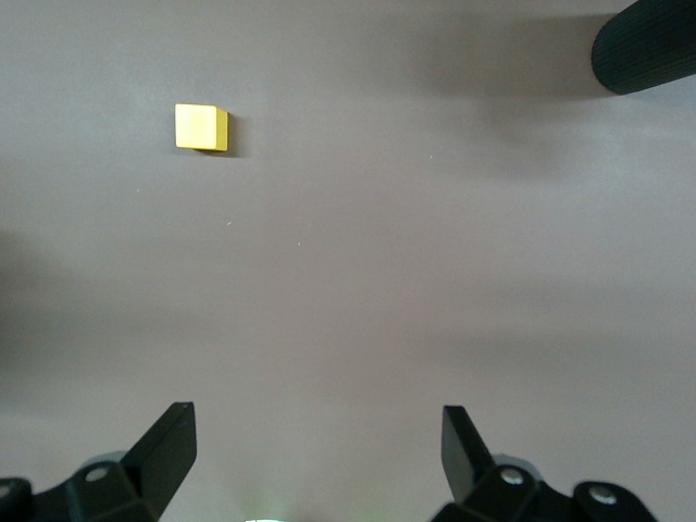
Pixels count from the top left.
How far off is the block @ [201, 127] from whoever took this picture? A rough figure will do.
About 50 cm.
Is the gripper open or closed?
The gripper is open, with its fingers spread apart.
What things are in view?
Yellow cube, dark ribbed cylindrical object, black gripper fingers
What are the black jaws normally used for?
Grasping and holding objects
